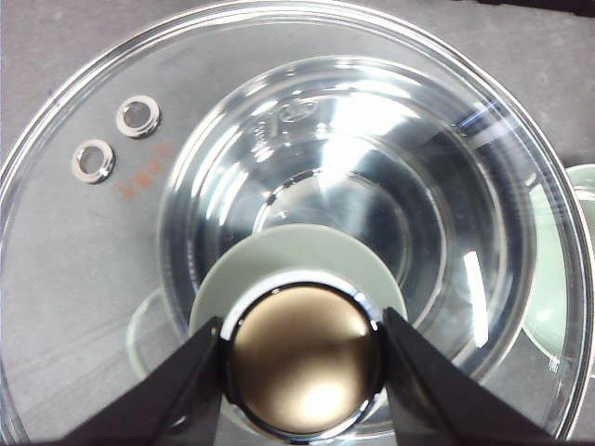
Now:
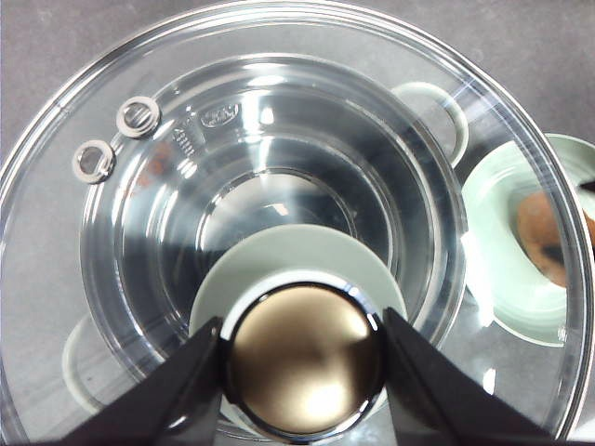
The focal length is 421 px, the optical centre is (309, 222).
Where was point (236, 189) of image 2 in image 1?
[298, 184]
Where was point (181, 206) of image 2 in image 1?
[246, 193]
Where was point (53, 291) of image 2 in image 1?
[103, 257]
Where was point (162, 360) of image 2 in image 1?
hidden
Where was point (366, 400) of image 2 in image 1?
on the gripper
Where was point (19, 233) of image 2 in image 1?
[78, 197]
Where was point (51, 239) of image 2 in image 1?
[108, 206]
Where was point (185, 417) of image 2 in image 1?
on the gripper
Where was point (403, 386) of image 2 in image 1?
on the gripper
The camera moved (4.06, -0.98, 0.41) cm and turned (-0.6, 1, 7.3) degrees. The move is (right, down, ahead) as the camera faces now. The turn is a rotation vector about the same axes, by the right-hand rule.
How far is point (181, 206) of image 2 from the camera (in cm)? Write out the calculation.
Match in image 1: (246, 193)
Lens distortion: small
Corrected for the turn = (246, 193) rotated by (0.6, -1, -7.3) degrees = (235, 197)
Parallax in x = 235 − 181 = 54 px
Pixels from centre = 235 − 309 = -74 px
Depth = (focal length × move right − pixels from centre × move ahead) ÷ parallax = (421 × 4.06 − (-74) × 0.41) ÷ 54 = (1709.26 − (-30.34)) ÷ 54 = 1739.6 ÷ 54 = 32.2 cm
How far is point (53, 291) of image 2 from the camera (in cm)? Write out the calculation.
Match in image 1: (103, 257)
Lens distortion: small
Corrected for the turn = (103, 257) rotated by (0.6, -1, -7.3) degrees = (100, 279)
Parallax in x = 100 − 53 = 47 px
Pixels from centre = 100 − 309 = -209 px
Depth = (focal length × move right − pixels from centre × move ahead) ÷ parallax = (421 × 4.06 − (-209) × 0.41) ÷ 47 = (1709.26 − (-85.69)) ÷ 47 = 1794.95 ÷ 47 = 38.2 cm
